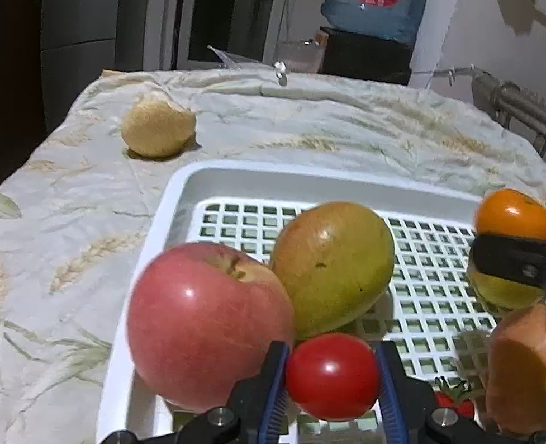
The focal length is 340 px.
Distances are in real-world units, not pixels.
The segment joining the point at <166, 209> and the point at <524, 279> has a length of 21.3 cm.
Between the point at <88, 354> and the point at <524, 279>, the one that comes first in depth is the point at <524, 279>.
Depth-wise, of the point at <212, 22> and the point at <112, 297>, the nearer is the point at <112, 297>.
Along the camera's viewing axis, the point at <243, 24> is 226.3 cm out.
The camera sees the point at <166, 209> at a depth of 23.1 cm.
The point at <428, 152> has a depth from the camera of 45.7 cm.
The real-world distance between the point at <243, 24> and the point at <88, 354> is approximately 260.9 cm.
